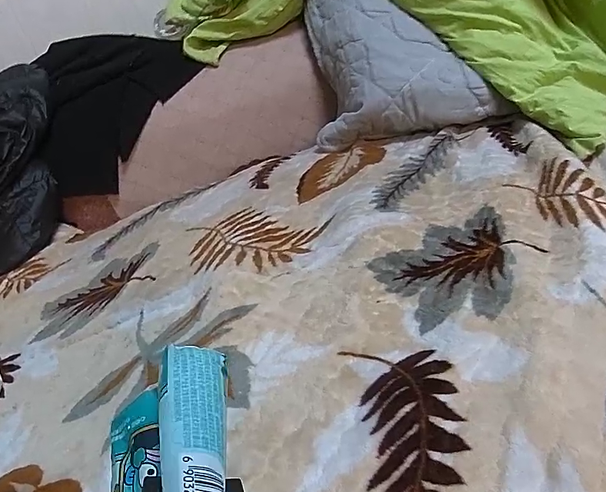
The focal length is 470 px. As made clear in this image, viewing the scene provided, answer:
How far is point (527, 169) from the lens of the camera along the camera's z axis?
49.5 cm

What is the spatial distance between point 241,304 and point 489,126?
46.8 centimetres

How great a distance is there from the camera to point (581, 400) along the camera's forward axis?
0.226 m

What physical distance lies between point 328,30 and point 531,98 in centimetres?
30.9

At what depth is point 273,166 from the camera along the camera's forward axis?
27.21 inches

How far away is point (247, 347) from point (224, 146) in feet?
1.526

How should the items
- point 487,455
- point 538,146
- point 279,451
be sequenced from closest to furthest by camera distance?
point 487,455
point 279,451
point 538,146

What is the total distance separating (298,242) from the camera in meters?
0.470

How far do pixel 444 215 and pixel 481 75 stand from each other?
0.295 metres

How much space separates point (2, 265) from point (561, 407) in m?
0.711

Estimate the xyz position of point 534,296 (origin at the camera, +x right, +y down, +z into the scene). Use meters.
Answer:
(0.168, 0.025, 0.310)

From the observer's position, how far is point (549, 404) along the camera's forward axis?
8.99 inches

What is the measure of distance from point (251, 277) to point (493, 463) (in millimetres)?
267

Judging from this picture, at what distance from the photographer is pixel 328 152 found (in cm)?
67.3

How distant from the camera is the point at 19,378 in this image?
374 mm

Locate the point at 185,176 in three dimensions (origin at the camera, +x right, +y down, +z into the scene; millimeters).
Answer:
(-179, -114, 730)

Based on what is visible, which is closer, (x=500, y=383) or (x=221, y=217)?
(x=500, y=383)

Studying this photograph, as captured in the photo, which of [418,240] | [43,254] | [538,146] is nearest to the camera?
[418,240]

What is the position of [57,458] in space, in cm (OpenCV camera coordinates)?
(-17.1, 14.6, 27.5)

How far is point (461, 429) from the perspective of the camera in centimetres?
23.1

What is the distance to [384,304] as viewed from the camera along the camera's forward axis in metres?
0.344

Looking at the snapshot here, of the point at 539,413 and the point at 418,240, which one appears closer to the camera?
the point at 539,413
